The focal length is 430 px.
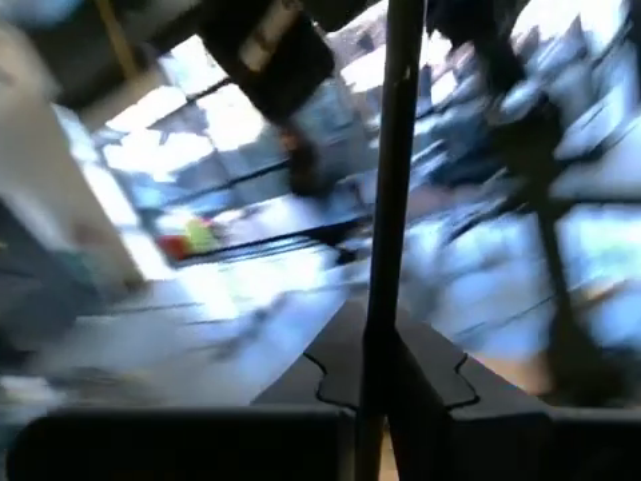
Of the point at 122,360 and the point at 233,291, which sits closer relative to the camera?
the point at 122,360

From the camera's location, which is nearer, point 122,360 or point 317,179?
point 317,179

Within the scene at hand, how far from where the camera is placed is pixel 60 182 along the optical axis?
12.882 ft

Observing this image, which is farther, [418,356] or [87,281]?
[87,281]

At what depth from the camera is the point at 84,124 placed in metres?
4.11

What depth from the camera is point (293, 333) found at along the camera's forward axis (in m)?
2.84

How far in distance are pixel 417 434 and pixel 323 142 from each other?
9.258ft

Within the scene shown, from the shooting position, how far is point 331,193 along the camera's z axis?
2548 mm

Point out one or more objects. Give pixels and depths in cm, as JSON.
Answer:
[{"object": "stem", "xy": [390, 174], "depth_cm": 7.9}]

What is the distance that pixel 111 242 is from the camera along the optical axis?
429.3cm

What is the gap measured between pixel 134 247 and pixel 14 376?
158.4 cm

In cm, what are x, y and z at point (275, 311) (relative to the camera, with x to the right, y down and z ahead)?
(-33.1, 53.2, 322.2)

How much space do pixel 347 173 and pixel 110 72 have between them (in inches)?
98.82

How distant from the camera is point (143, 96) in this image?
389.7 cm

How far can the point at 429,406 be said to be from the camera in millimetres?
63

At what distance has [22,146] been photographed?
365.8 cm

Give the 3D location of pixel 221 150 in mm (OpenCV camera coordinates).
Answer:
(-926, -839, 4055)

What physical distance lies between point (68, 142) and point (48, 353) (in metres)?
1.90
